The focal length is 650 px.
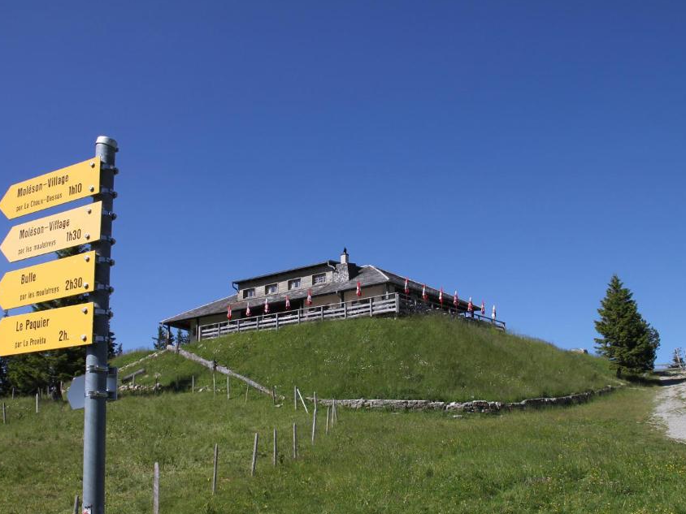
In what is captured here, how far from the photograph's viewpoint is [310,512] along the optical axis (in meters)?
16.8

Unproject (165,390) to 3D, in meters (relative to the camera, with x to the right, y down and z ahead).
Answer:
(-11.86, 8.91, 43.07)

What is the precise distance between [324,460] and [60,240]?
16.3 metres

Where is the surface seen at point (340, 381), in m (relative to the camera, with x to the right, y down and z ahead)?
(-0.13, 7.45, 38.79)

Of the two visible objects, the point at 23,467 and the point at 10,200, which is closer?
the point at 10,200

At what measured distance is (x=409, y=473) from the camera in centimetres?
1921

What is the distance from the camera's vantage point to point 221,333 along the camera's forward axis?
179 ft

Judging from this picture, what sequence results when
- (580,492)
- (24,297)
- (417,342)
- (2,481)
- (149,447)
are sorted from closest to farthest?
(24,297) → (580,492) → (2,481) → (149,447) → (417,342)

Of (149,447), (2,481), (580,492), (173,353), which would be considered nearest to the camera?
(580,492)

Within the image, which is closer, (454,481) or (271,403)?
(454,481)

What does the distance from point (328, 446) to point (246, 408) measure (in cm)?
1165

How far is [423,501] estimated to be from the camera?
665 inches

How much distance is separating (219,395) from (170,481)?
721 inches

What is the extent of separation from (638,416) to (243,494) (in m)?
24.6

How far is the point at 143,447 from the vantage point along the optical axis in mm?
26880

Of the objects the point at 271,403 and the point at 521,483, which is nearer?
the point at 521,483

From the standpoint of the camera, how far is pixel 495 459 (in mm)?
19796

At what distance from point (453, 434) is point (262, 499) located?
10022 mm

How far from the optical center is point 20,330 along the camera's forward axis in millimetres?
7651

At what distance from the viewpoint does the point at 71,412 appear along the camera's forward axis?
35.8 meters

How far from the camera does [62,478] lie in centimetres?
2286

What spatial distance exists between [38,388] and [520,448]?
3854 centimetres

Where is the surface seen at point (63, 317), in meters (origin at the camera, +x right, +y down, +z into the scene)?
(-3.13, 0.68, 7.21)
